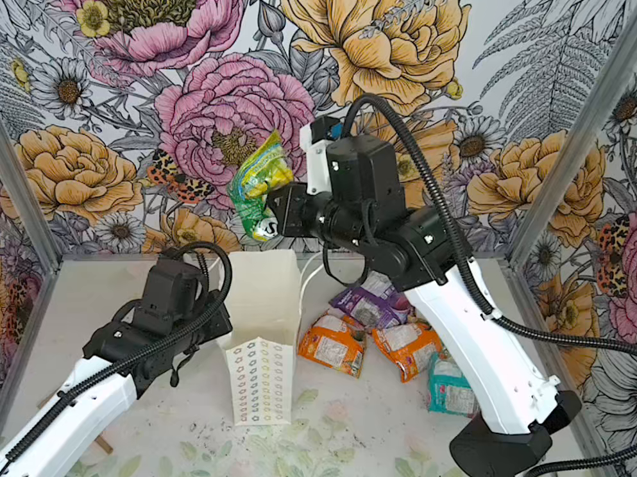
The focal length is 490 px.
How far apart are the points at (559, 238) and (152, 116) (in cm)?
93.3
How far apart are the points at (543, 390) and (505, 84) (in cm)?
70.7
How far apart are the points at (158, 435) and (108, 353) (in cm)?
45.8
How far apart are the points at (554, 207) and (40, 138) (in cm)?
115.2
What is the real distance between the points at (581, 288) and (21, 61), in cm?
120.7
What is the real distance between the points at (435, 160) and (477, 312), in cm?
68.6
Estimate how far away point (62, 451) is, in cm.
46.2
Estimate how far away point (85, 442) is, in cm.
49.4
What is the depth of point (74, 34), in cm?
86.7
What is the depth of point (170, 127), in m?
1.007
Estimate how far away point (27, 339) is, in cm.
113.8
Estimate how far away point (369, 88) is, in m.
0.948
